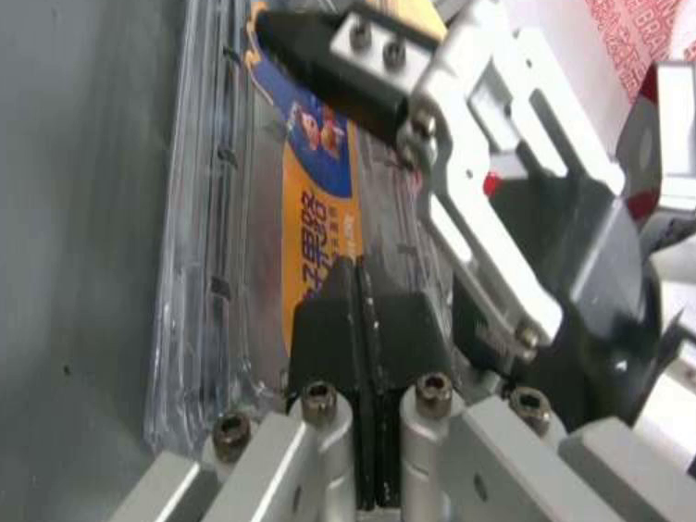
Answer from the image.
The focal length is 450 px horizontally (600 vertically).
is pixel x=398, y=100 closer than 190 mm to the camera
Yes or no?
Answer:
yes
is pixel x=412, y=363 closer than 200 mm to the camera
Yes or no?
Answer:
yes
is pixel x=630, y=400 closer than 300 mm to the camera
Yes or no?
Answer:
yes
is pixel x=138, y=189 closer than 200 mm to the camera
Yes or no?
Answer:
yes
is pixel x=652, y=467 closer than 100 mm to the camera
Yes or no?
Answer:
yes
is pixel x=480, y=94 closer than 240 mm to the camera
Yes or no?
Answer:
yes
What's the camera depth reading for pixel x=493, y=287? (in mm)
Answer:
102
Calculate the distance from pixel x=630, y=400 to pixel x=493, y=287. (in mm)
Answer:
43
